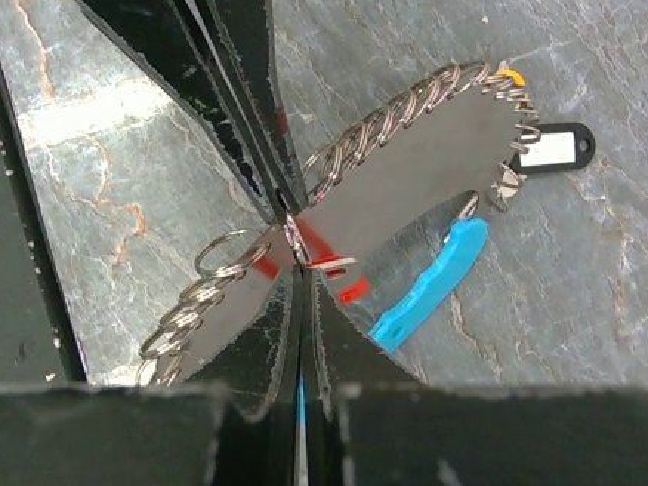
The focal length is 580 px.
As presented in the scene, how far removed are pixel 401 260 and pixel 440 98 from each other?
91mm

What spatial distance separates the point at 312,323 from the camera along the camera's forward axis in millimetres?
108

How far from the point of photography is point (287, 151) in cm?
13.5

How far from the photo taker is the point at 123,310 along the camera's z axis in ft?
0.827

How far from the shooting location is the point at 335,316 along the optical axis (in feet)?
0.369

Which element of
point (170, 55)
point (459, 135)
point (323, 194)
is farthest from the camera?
point (459, 135)

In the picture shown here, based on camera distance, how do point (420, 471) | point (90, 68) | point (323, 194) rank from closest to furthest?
point (420, 471), point (323, 194), point (90, 68)

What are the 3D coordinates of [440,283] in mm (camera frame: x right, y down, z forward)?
(51, 18, 260)

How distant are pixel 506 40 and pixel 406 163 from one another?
0.352ft

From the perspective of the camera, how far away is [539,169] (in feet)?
0.872

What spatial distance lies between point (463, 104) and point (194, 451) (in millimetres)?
185

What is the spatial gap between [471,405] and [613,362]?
276mm

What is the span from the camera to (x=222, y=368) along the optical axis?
0.087 meters

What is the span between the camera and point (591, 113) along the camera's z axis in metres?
0.272

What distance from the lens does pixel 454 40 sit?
0.264m

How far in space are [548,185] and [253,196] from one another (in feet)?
0.585

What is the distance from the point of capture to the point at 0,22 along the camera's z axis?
0.243m

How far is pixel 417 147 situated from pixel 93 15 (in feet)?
0.419

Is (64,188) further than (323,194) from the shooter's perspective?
Yes

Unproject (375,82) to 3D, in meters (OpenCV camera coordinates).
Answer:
(0.023, -0.073, 0.261)

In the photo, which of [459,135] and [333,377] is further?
[459,135]

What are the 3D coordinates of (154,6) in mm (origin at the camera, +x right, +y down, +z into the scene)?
(-30, -41, 98)

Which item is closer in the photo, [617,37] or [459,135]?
[459,135]
